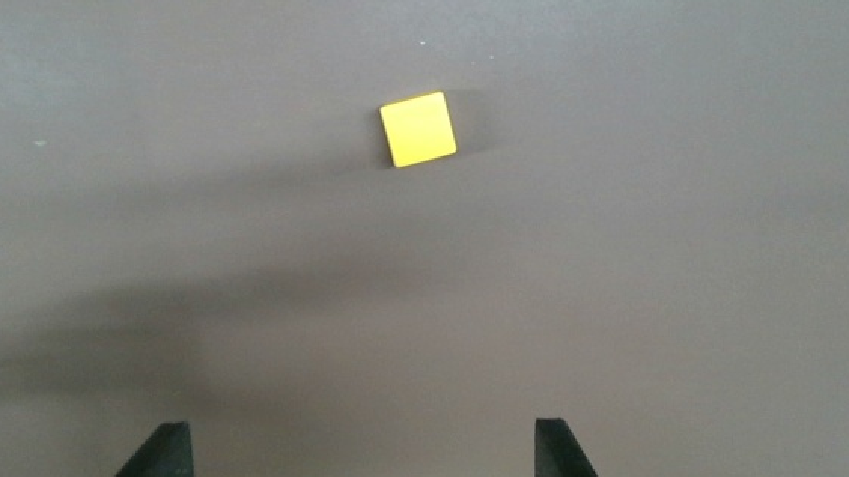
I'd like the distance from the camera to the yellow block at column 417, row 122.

Maybe 455mm.

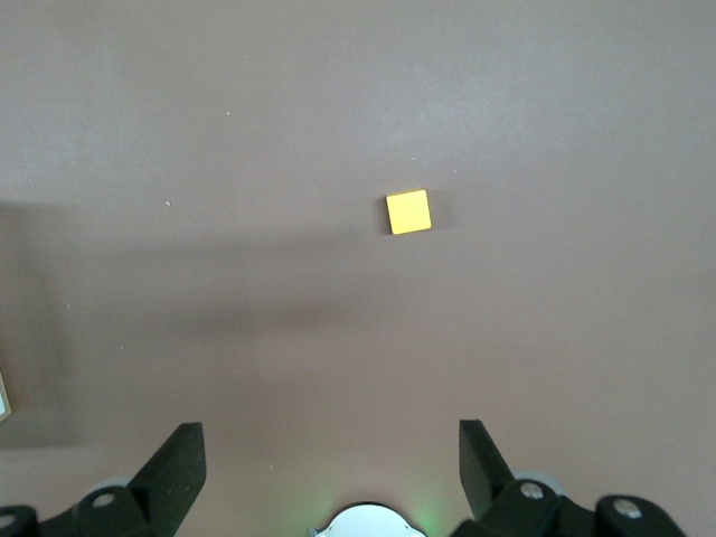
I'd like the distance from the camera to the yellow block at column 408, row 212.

Maybe 552mm.

